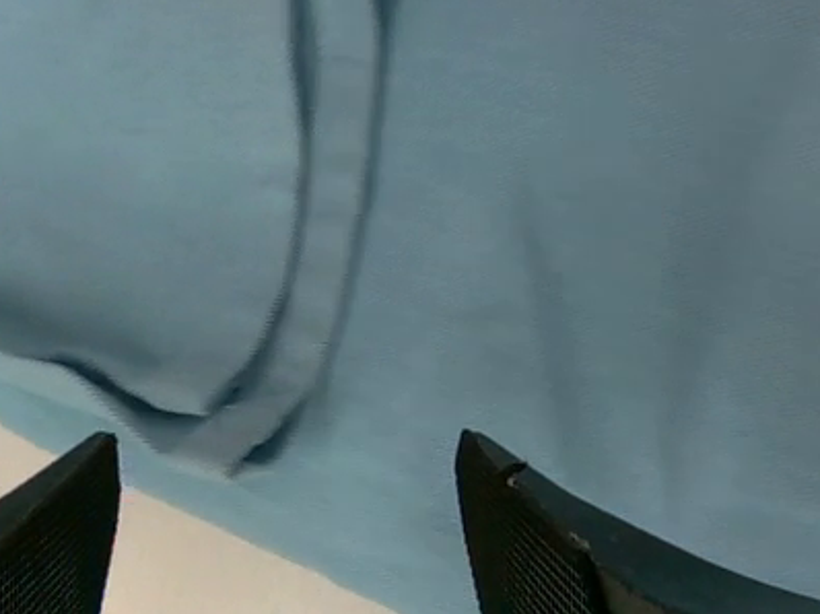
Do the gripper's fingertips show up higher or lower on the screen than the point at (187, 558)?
Higher.
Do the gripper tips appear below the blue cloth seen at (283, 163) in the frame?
Yes.
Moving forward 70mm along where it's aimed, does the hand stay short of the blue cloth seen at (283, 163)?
Yes.
